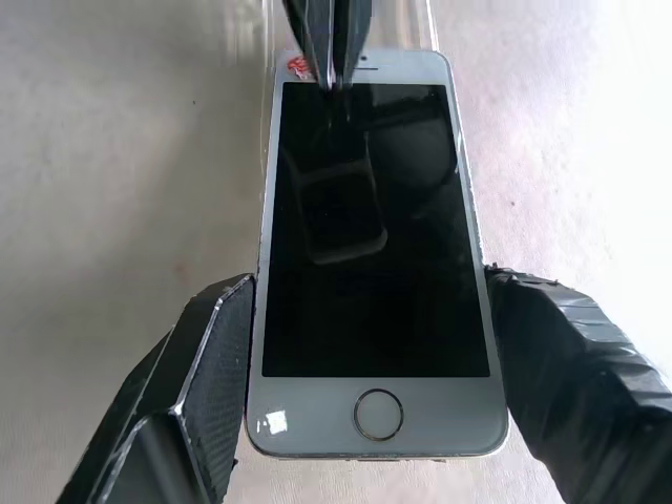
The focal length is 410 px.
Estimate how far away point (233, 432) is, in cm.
7.9
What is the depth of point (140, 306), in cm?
11.3
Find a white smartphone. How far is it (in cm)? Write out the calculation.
Location: (374, 364)
Endpoints: (260, 254), (479, 254)
Size in pixels = 479 − 260 = 219 px
Physical size ≈ 5.3 cm
Depth = focal length × physical size / size in pixels = 410 × 5.3 / 219 = 9.9 cm
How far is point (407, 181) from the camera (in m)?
0.109
